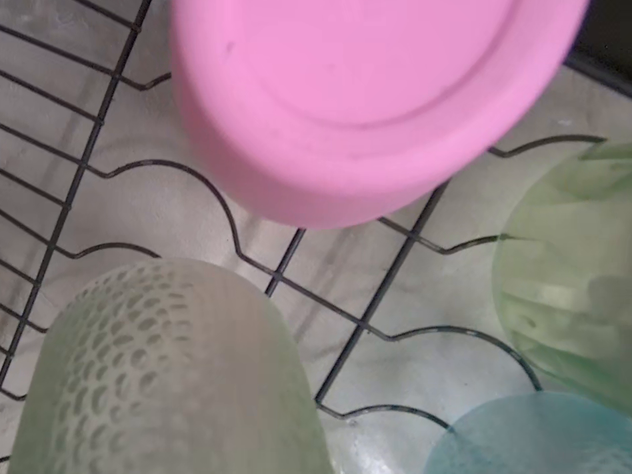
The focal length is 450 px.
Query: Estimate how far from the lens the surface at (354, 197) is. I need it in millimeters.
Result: 81 mm
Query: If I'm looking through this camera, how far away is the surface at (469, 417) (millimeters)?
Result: 191 mm
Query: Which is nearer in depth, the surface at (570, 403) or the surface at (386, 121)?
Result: the surface at (386, 121)
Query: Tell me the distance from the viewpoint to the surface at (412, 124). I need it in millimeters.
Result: 75 mm
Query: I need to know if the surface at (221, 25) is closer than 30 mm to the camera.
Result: no
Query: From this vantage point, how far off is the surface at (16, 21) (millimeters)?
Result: 168 mm
